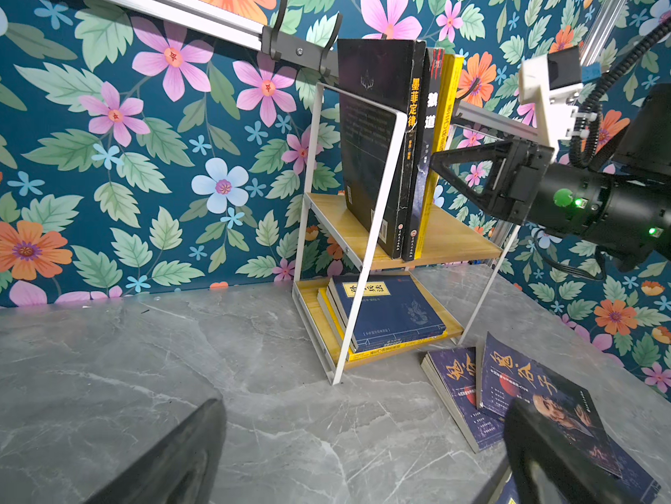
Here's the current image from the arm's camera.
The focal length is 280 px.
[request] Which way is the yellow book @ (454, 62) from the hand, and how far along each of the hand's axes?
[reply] 8.4cm to the right; 11.7cm up; 24.1cm forward
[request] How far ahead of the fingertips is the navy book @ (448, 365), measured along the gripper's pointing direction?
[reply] 29.3cm
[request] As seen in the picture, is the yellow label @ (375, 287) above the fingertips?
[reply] yes
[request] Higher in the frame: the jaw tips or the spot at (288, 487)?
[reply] the jaw tips
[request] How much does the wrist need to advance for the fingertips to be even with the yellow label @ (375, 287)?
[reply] 37.8cm
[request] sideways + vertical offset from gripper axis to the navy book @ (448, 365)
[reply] 14.6cm to the right; 29.4cm down
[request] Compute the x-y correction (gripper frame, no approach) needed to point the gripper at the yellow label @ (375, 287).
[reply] 2.2cm to the right; 20.0cm down
